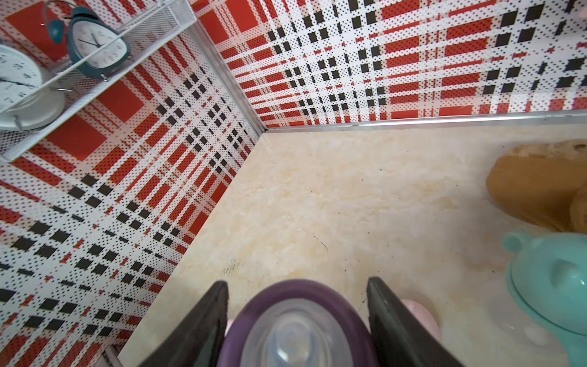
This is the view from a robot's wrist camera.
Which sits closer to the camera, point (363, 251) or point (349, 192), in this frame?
point (363, 251)

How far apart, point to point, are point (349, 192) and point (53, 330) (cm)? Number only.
68.5

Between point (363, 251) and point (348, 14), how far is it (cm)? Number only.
46.4

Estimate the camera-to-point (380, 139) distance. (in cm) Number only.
54.6

